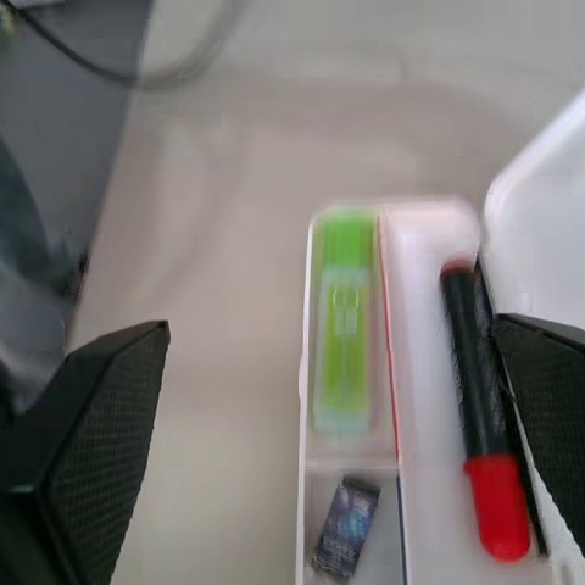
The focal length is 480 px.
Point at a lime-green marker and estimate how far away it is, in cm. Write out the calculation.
Location: (343, 399)
Endpoints: (318, 322), (371, 323)
Size in the image = sqrt((371 - 318)^2 + (323 - 322)^2) = 53 px
True size ≈ 2.4 cm
Distance = focal length * true size / size in the image = 480 * 2.4 / 53 = 21.7 cm
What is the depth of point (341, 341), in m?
0.216
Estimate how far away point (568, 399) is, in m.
0.076
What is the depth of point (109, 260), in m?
0.273
